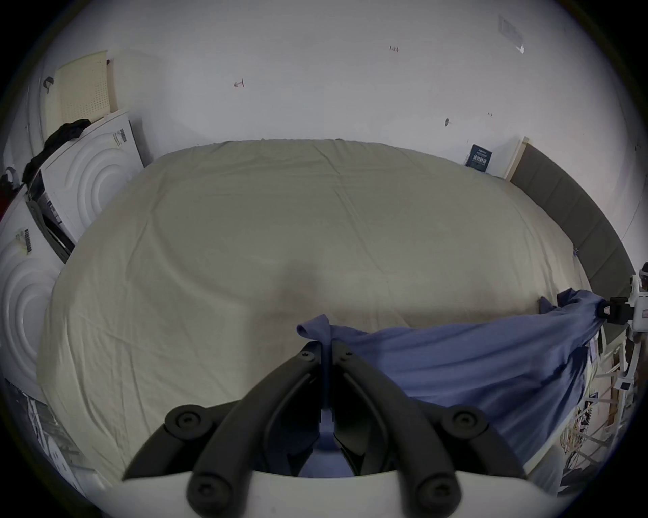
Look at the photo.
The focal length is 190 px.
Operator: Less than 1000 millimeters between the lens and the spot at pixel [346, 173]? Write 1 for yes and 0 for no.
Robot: 1
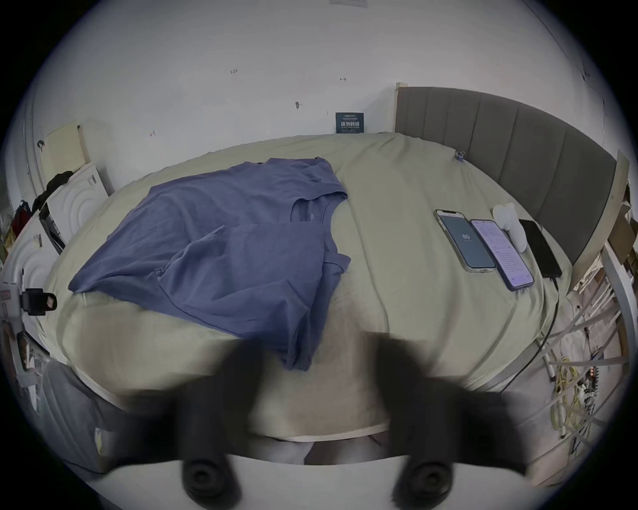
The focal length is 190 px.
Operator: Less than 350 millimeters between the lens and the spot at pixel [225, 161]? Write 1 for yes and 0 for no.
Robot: 0
